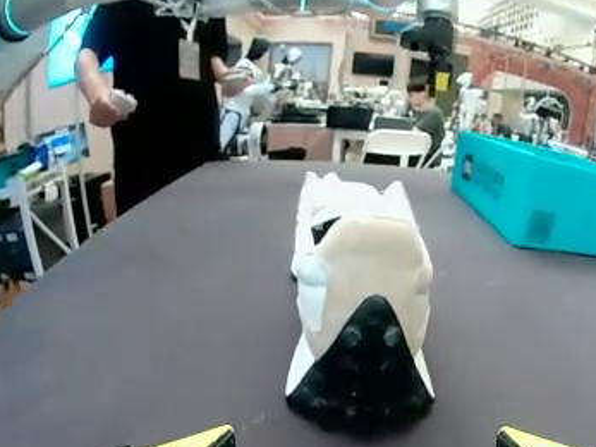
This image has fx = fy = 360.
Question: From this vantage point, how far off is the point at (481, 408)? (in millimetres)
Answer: 189 millimetres or so.

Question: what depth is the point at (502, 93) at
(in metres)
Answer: About 5.162 metres from the camera.

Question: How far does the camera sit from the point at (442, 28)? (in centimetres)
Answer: I'd say 67.0 centimetres.

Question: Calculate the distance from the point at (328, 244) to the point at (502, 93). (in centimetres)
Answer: I get 640.6 centimetres.

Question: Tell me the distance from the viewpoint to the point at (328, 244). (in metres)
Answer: Maybe 0.180 metres.

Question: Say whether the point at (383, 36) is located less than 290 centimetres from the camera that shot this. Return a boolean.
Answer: false

